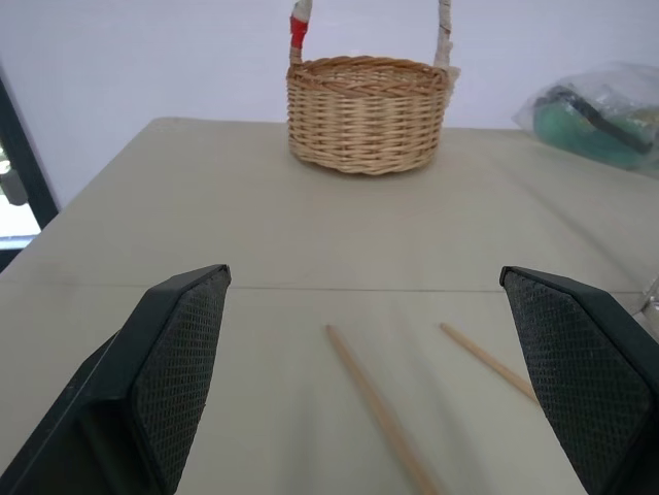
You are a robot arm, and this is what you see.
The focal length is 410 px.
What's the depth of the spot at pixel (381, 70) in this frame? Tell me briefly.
Seen from the camera, the spot at pixel (381, 70) lies at a depth of 22.2 in.
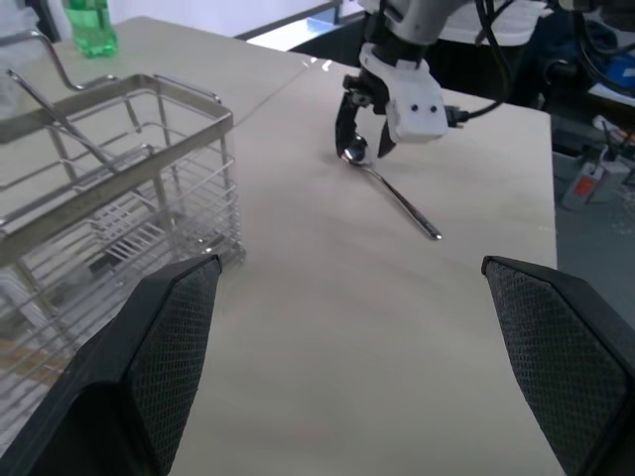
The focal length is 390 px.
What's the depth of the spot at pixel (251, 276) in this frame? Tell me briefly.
Seen from the camera, the spot at pixel (251, 276) lies at a depth of 12.4 in.
